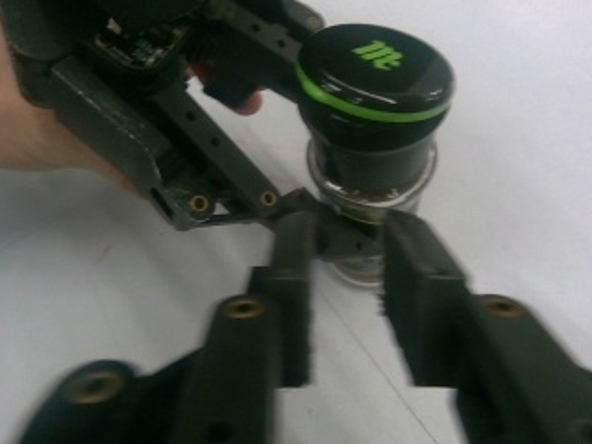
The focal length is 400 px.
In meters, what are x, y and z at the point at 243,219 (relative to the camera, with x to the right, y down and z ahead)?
(-0.017, -0.001, 0.129)

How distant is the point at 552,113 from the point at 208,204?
209mm

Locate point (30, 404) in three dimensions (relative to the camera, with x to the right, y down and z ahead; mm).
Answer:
(-117, 81, 182)

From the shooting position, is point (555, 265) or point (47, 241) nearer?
point (555, 265)

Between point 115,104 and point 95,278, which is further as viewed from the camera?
point 95,278

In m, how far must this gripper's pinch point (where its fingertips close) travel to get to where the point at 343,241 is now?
0.02

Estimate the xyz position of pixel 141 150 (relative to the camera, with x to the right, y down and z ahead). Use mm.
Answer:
(-40, -18, 105)

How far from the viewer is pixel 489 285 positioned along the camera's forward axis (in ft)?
0.59

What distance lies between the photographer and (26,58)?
9.8cm

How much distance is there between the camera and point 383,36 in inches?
4.26

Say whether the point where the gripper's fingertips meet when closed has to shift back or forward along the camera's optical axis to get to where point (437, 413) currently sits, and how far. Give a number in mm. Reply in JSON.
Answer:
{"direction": "forward", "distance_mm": 46}

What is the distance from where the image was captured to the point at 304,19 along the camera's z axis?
0.476ft

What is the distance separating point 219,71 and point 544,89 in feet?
0.63

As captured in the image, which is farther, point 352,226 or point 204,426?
point 352,226

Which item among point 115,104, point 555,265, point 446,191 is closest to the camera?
point 115,104

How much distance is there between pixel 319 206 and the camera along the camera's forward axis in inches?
5.03

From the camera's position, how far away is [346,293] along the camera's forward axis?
0.615 feet

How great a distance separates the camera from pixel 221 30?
0.14 m

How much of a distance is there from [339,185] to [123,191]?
0.16m

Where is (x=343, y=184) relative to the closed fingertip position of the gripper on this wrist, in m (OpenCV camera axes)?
(-0.001, -0.016, -0.006)

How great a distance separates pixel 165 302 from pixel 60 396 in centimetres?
14.4

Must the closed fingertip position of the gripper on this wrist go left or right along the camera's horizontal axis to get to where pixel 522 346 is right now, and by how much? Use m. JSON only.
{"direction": "right", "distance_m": 0.021}

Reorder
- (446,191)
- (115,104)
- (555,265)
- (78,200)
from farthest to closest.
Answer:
(78,200) > (446,191) > (555,265) > (115,104)

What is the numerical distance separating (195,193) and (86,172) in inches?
6.43

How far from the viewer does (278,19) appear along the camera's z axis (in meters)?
0.14

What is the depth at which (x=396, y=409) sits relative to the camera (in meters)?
0.16

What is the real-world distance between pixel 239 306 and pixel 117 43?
78mm
